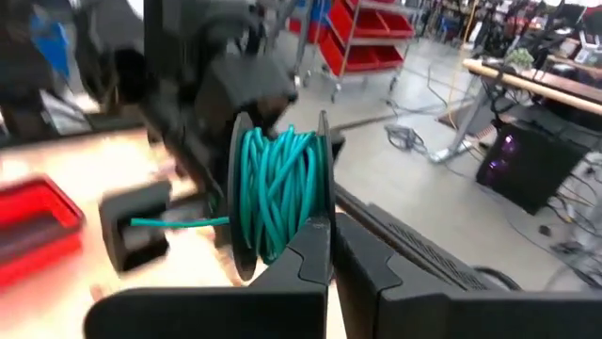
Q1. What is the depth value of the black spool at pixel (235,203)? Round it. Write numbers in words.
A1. Four inches.

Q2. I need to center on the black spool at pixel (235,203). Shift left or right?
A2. Left.

